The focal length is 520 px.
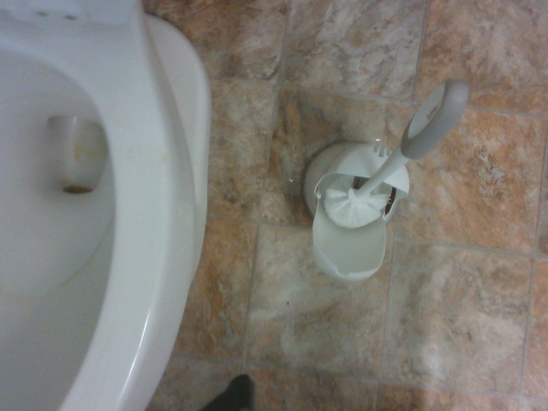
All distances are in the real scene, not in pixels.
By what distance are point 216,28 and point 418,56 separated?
0.296 m

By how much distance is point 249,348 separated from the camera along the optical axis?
73.9 cm

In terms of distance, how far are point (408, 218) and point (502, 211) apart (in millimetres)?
131

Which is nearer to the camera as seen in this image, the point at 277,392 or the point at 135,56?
the point at 135,56

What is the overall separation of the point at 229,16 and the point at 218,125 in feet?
0.526

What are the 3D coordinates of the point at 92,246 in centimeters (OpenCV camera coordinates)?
(-19.0, 4.8, 54.6)

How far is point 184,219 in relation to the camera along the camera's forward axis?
0.401m

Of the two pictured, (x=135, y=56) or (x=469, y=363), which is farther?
(x=469, y=363)

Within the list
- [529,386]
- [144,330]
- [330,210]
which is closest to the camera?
[144,330]

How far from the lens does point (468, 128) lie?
748mm

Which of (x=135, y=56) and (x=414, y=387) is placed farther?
(x=414, y=387)

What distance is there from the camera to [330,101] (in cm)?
75.5

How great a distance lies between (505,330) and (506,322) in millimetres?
12

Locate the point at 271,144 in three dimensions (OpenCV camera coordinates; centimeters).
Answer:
(-0.5, -8.2, 75.3)

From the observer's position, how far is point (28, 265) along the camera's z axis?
22.14 inches

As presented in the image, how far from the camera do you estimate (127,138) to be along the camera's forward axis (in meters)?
0.385

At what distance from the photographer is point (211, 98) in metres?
0.758

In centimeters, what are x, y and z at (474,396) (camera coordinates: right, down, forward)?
(28.0, 27.5, 73.2)

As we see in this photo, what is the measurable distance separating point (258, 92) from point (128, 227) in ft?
1.398

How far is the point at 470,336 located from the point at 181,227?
51.3 centimetres

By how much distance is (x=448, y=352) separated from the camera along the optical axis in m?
0.735

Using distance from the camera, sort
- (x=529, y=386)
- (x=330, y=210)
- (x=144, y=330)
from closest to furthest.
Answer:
(x=144, y=330) < (x=330, y=210) < (x=529, y=386)

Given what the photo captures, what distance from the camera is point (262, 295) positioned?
2.434 feet
